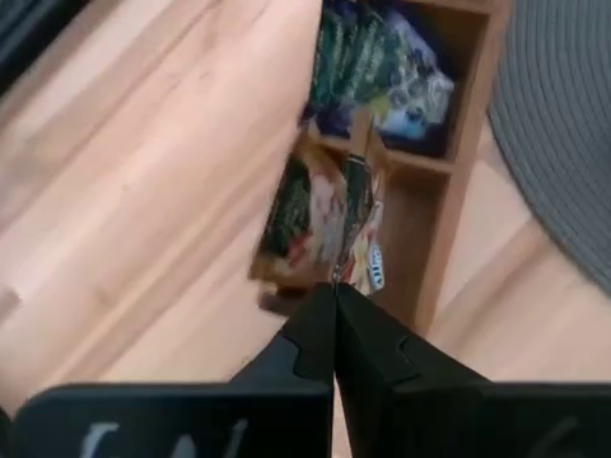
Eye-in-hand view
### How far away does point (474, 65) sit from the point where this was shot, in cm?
19.4 cm

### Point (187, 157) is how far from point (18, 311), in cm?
14.4 cm

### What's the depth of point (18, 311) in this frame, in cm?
25.1 cm

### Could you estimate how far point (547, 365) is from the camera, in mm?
220 mm

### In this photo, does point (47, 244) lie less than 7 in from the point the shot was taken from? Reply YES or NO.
NO

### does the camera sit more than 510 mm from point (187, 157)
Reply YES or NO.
NO

